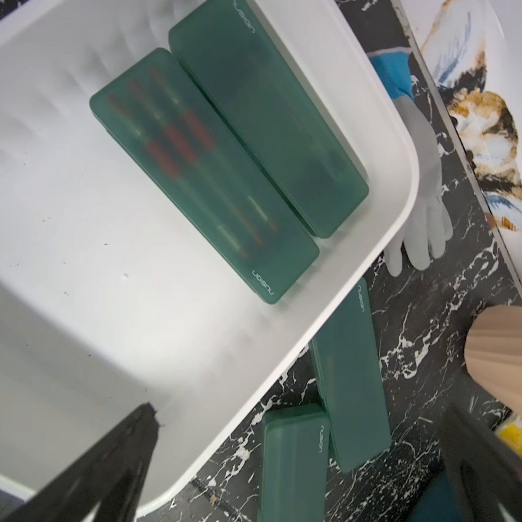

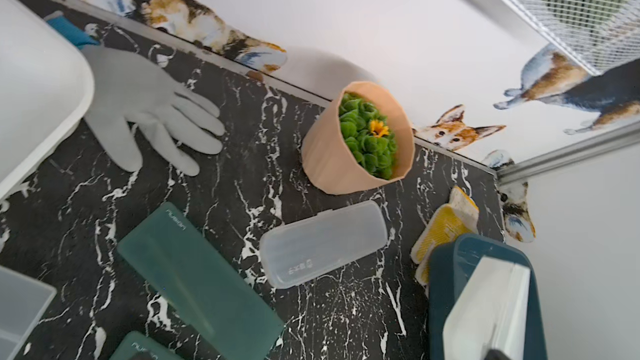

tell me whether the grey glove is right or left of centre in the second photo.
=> left
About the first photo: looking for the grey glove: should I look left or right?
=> right
